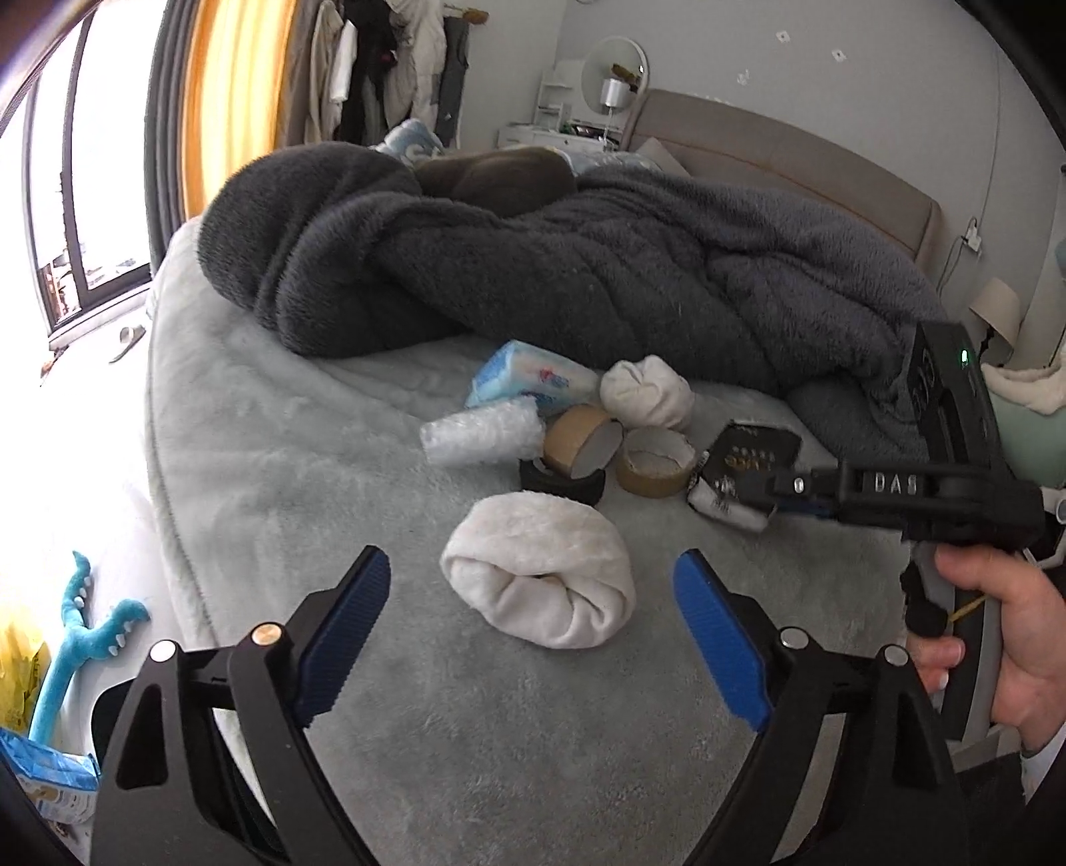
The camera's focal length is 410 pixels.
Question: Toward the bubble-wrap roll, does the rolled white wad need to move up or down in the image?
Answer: Up.

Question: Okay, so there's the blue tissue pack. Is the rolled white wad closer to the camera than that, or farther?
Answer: Closer.

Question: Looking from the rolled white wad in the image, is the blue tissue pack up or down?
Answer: Up.

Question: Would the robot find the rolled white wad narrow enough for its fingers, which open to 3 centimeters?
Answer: No.

